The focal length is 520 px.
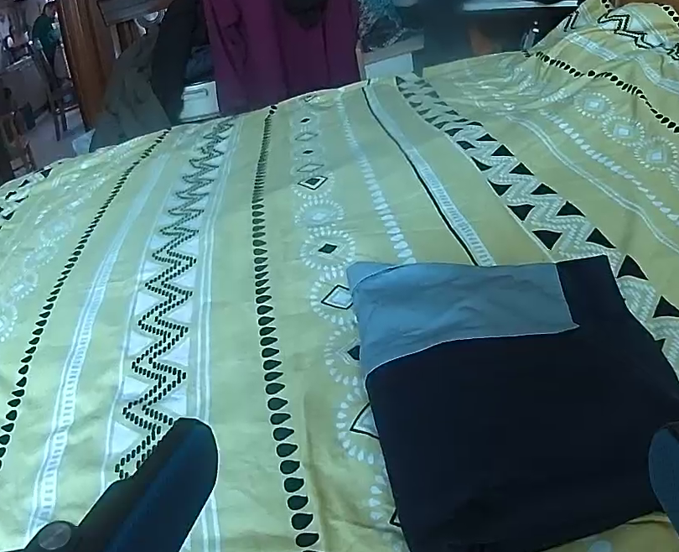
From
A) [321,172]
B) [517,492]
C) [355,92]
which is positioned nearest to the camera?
[517,492]

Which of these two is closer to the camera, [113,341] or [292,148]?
[113,341]

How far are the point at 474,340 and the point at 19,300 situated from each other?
0.70 meters

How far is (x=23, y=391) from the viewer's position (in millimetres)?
546

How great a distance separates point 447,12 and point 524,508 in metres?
1.51

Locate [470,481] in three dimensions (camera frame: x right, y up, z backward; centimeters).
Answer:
(8.9, -14.6, -33.8)

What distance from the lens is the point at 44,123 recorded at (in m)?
4.37

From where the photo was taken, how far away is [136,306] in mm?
656

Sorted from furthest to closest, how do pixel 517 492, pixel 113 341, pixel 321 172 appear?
1. pixel 321 172
2. pixel 113 341
3. pixel 517 492

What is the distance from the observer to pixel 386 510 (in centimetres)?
37.1

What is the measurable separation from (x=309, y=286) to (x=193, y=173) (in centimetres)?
52.5

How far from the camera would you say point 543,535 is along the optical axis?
0.974 feet

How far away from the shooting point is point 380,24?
1.60 meters

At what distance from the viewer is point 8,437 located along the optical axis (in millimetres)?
485

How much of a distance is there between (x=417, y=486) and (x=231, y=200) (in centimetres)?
63.5

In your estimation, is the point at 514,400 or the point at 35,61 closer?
the point at 514,400

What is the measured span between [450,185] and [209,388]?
0.49 meters

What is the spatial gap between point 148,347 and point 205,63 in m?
1.35

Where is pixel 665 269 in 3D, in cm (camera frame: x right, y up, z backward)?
(38.2, 0.8, -52.3)

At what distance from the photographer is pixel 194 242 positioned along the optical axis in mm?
775

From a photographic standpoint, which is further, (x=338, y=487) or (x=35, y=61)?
(x=35, y=61)

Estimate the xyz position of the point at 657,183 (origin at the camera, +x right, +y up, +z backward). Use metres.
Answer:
(0.481, 0.145, -0.672)

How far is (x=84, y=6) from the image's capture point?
181.4cm
